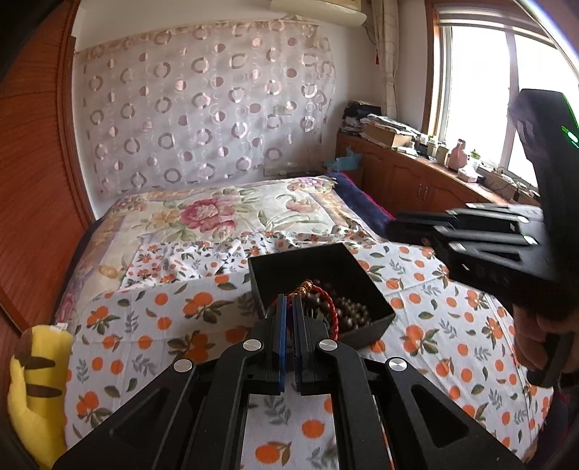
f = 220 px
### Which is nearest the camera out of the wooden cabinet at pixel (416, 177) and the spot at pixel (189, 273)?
The spot at pixel (189, 273)

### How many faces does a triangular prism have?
A triangular prism has five faces.

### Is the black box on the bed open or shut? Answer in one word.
Open

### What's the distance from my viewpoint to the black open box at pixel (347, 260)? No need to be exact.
0.28 m

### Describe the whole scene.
A bedroom has a bed covered in floral fabric, with a black container of dark round items and a red strand on it. Behind the bed is a pale curtain with a ring pattern, and wooden cabinets topped with assorted items stand on the right near a bright window. Black gripper parts and part of a person's hand are in the foreground.

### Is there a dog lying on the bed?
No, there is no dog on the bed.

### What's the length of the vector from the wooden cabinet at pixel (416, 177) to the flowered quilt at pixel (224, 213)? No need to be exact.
1.23 m

